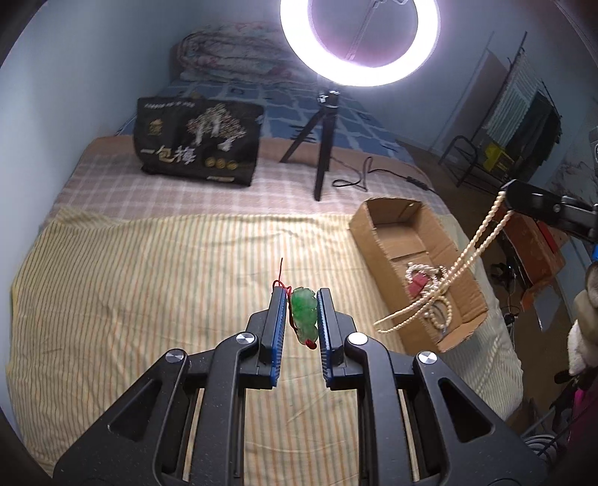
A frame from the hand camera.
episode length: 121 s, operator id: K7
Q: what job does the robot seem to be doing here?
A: Picking up and sorting jewelry
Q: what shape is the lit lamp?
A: It's a round ring with an open centre.
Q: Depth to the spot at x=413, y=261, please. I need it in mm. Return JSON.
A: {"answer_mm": 387}
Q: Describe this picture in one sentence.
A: Gripper jaws hold a green carved pendant on a red cord over a bed with striped cloth, with a black bag, a lit lamp on a tripod and an open cardboard box around it, and a second gripper at the right holding a string of beads.
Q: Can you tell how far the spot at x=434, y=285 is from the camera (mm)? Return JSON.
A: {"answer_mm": 354}
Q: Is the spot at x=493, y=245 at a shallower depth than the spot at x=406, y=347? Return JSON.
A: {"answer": false}
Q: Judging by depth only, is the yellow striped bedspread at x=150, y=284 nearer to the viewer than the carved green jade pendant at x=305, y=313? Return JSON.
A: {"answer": false}
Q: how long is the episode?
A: The episode is 121 s long.
